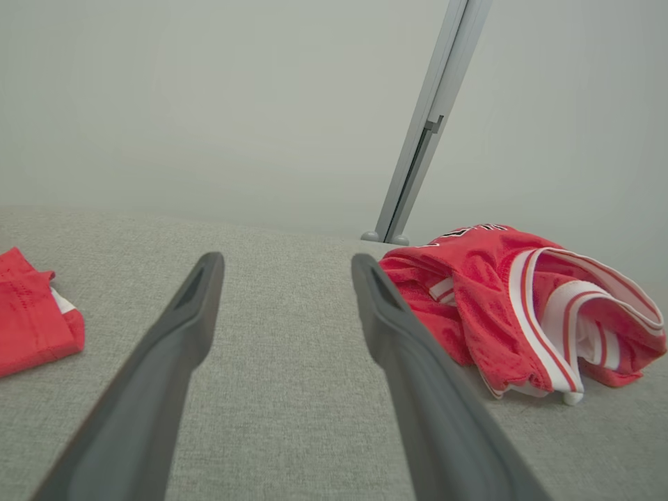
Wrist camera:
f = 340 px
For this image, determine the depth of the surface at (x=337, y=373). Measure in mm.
approximately 240 millimetres

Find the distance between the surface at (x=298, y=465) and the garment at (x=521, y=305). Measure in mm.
approximately 194 millimetres

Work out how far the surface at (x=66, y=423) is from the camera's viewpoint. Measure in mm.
approximately 168 millimetres

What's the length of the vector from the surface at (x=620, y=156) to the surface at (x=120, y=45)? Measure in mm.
approximately 987 millimetres

